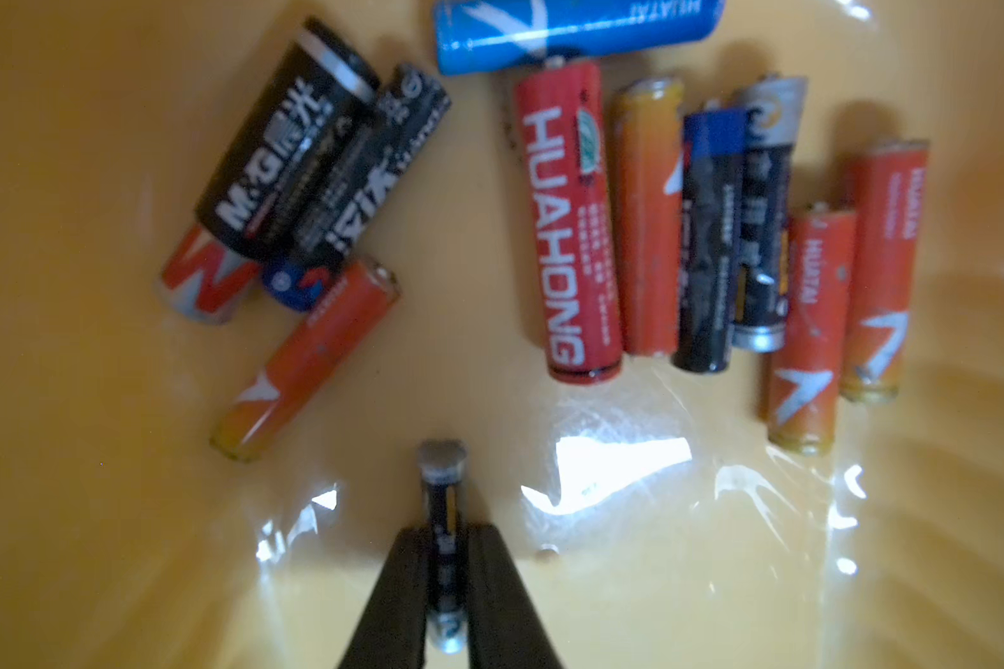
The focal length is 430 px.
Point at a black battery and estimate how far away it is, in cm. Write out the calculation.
Pixel: (316, 101)
Edges: (227, 246), (349, 46)
Size in pixels = √((349 - 227)² + (246 - 46)²) = 234 px
Real size ≈ 3.5 cm
Depth = focal length × real size / size in pixels = 430 × 3.5 / 234 = 6.4 cm
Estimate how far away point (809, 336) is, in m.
0.08
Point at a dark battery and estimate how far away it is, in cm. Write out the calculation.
Pixel: (413, 104)
Edges: (281, 302), (430, 76)
Size in pixels = √((430 - 281)² + (302 - 76)²) = 271 px
Real size ≈ 4.3 cm
Depth = focal length × real size / size in pixels = 430 × 4.3 / 271 = 6.8 cm
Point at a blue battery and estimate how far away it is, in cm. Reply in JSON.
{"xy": [656, 8], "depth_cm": 6.3}
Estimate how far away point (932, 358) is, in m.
0.08
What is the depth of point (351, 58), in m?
0.07
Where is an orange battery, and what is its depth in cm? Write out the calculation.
Pixel: (362, 295)
Edges: (225, 454), (385, 268)
Size in pixels = √((385 - 225)² + (454 - 268)²) = 245 px
Real size ≈ 4.6 cm
Depth = focal length × real size / size in pixels = 430 × 4.6 / 245 = 8.1 cm
